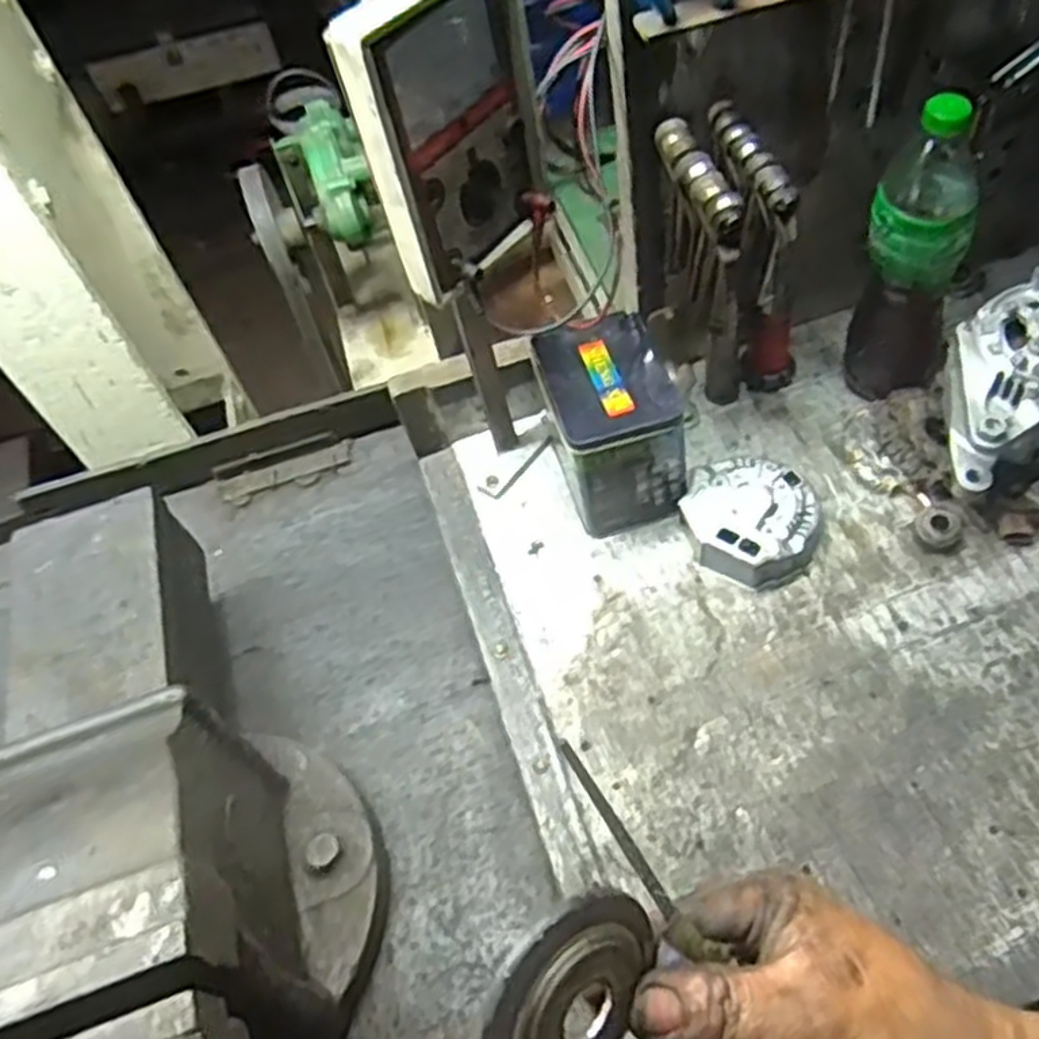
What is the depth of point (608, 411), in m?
0.71
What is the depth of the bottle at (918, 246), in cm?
73.9
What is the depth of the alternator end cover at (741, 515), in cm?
76.1
